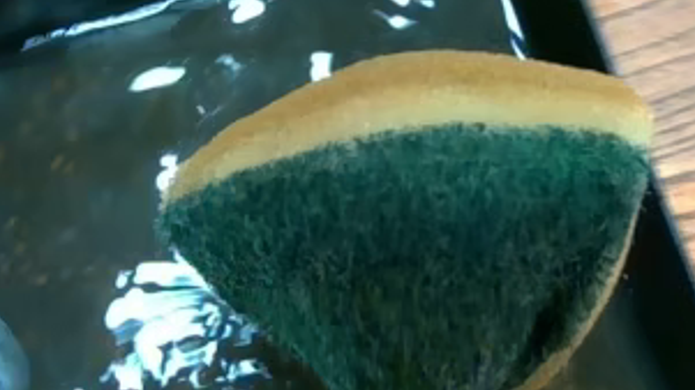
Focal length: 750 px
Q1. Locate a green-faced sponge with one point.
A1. (x=421, y=243)

